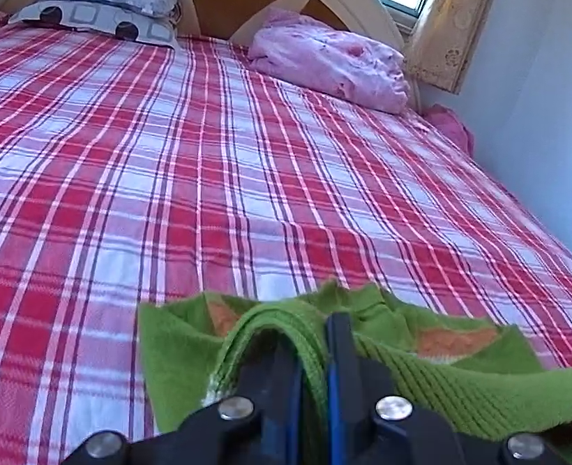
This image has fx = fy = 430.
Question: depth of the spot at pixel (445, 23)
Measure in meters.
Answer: 1.621 meters

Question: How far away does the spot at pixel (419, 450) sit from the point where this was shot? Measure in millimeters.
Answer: 65 millimeters

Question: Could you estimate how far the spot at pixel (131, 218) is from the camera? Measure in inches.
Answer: 17.4 inches

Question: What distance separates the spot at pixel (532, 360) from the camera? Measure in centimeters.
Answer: 40.0 centimeters

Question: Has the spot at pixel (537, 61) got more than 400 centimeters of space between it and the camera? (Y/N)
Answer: N

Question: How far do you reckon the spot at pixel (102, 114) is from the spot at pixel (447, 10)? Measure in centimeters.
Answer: 157.5 centimeters

